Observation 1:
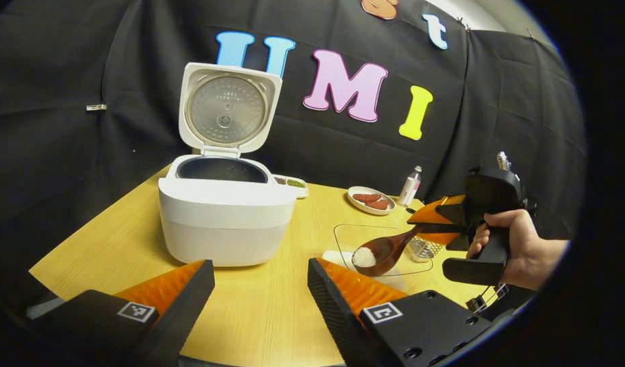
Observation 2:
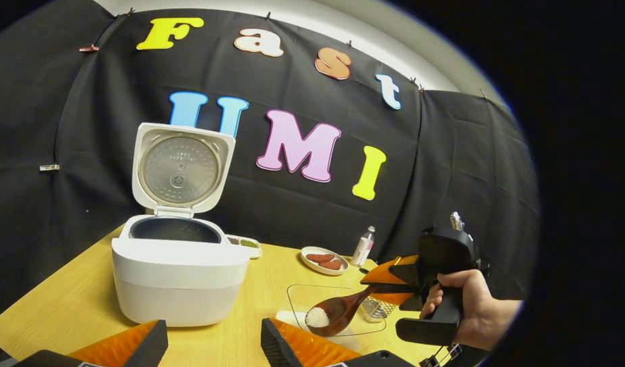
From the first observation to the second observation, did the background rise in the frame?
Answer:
No.
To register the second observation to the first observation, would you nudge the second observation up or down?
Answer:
Up.
